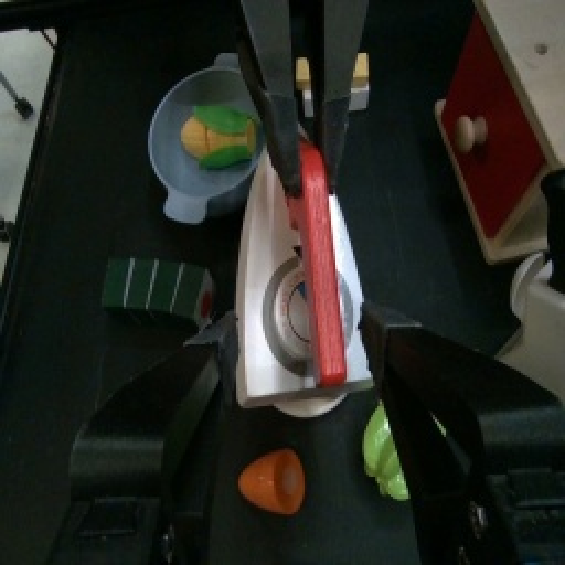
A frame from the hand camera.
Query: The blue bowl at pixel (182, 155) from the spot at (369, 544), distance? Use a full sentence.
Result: The blue bowl at pixel (182, 155) and the spot at (369, 544) are 32.7 cm apart.
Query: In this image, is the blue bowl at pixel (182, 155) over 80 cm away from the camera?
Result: no
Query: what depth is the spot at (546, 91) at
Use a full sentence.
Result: Relative to the camera, the spot at (546, 91) sits at a depth of 24.1 cm.
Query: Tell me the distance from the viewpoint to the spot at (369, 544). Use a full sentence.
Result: The z-distance from the camera to the spot at (369, 544) is 26.4 cm.
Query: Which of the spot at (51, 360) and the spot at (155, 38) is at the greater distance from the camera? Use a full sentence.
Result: Between the spot at (51, 360) and the spot at (155, 38), the greater distance from the camera belongs to the spot at (155, 38).
